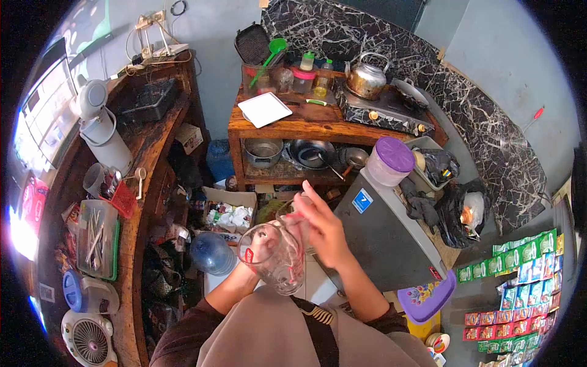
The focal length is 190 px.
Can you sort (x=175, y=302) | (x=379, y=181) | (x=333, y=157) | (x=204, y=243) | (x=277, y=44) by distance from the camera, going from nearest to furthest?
(x=379, y=181) → (x=175, y=302) → (x=277, y=44) → (x=204, y=243) → (x=333, y=157)

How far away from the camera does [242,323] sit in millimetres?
202

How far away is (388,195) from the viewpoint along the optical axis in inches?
23.19

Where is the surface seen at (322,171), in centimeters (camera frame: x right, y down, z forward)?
(16.2, -12.2, 128.3)

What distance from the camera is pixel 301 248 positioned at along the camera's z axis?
0.276 meters

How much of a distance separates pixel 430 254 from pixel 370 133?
2.343 feet

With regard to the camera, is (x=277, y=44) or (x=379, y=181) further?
(x=277, y=44)

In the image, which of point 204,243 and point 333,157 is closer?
point 204,243

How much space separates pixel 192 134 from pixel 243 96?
0.499 meters

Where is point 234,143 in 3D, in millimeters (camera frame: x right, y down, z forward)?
(-331, -234, 909)

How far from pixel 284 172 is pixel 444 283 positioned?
50.06 inches

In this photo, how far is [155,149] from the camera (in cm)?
68.4

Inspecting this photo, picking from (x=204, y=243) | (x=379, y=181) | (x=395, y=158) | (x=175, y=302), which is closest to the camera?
(x=395, y=158)

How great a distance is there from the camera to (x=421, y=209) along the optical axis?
0.529 m

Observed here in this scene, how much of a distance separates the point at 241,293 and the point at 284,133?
741 millimetres

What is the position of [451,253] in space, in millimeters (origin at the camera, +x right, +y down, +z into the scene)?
(567, 237, 494)

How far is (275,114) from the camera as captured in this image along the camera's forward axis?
82.0cm

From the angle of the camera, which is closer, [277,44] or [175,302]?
[175,302]

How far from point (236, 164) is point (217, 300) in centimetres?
85.6

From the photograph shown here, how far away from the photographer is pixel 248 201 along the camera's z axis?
150.1 centimetres

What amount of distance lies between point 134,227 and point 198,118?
0.918 m

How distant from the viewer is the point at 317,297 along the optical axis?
127.3 cm

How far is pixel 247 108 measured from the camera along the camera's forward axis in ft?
2.678
